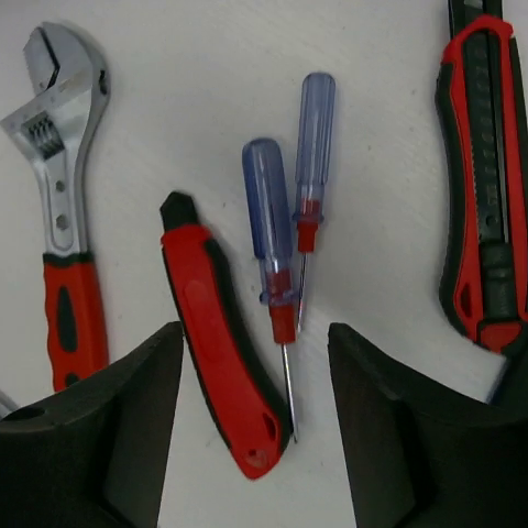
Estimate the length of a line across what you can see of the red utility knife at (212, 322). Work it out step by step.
Actual size ≈ 15.3 cm
Edge pixels: (164, 203), (272, 468)
Size in the image = √((272 − 164)² + (468 − 203)²) = 286 px
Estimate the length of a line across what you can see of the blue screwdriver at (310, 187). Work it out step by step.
Actual size ≈ 12.7 cm
Edge pixels: (298, 331), (320, 72)
Size in the image = √((320 − 298)² + (331 − 72)²) = 260 px
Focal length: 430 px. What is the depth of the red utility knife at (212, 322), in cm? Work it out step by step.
Depth = focal length × actual size ÷ size in the image = 430 × 15.3 ÷ 286 = 23.0 cm
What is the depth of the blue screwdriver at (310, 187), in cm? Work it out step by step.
Depth = focal length × actual size ÷ size in the image = 430 × 12.7 ÷ 260 = 21.0 cm
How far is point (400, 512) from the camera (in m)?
0.075
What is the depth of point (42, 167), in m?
0.242
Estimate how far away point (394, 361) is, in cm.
10.5
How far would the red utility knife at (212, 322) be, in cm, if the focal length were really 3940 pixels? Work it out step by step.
Depth = focal length × actual size ÷ size in the image = 3940 × 15.3 ÷ 286 = 210.8 cm
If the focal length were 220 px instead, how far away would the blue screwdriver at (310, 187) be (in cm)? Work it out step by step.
Depth = focal length × actual size ÷ size in the image = 220 × 12.7 ÷ 260 = 10.7 cm
